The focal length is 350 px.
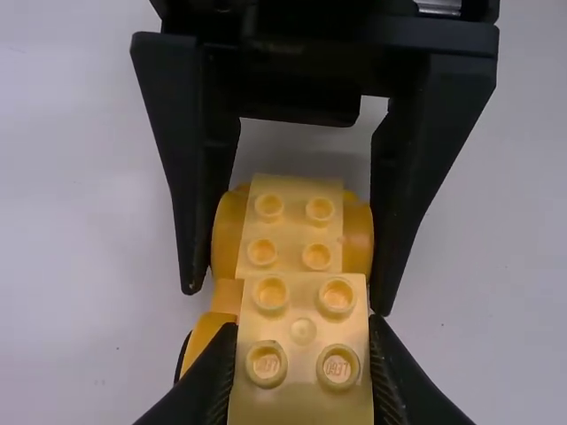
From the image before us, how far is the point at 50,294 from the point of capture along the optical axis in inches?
5.41

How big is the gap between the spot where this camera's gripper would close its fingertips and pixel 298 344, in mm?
12

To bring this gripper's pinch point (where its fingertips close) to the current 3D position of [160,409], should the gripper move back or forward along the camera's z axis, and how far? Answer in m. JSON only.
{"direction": "back", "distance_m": 0.041}

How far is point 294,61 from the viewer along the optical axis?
0.100m

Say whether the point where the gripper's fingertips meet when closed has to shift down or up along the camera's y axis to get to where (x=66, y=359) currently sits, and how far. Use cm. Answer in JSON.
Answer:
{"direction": "down", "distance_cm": 1.9}

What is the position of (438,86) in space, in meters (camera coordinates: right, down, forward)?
(0.039, -0.034, 0.090)

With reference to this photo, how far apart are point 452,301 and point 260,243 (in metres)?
0.086

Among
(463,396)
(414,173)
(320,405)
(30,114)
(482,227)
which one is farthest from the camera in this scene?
(30,114)

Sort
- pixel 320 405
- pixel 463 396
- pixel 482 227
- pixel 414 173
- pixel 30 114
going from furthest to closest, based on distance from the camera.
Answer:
pixel 30 114
pixel 482 227
pixel 463 396
pixel 414 173
pixel 320 405

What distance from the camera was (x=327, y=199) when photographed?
4.24 inches

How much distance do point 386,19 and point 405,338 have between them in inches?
4.27

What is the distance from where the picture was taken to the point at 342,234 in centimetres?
10.5

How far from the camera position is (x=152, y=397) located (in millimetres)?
121

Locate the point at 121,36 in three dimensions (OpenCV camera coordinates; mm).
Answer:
(-106, -113, 215)

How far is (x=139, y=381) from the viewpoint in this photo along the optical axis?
0.123m

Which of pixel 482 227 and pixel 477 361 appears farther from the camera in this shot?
pixel 482 227

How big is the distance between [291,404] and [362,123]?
0.145 metres

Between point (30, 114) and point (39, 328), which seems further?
point (30, 114)

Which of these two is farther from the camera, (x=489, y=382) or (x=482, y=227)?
(x=482, y=227)

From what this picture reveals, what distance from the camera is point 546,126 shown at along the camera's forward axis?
0.185 meters

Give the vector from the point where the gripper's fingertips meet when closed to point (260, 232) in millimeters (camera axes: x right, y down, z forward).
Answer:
(-10, -29, 11)

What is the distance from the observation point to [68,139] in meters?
0.175

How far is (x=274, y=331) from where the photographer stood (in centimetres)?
8.5

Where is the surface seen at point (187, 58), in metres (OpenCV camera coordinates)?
(-0.027, -0.041, 0.090)

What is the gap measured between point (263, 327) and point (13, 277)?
12.0cm

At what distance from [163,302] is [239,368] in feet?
0.224

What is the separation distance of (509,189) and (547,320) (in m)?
0.062
